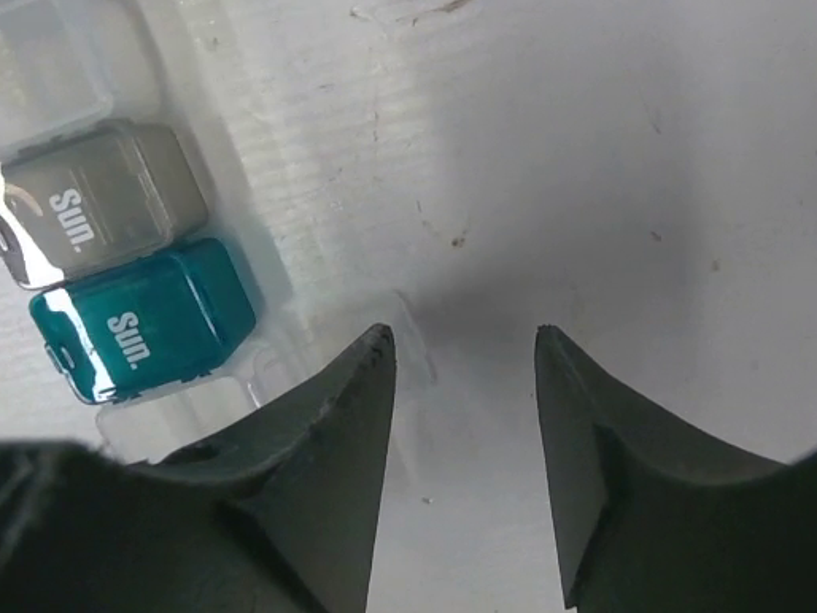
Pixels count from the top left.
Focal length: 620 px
Operator: How much is the width of the blue container located at (153, 323) (inches)? Digits only.
Robot: 1
Operator: Figure out the length of the blue container located at (153, 323). Give it in inches. Digits only.
Robot: 2
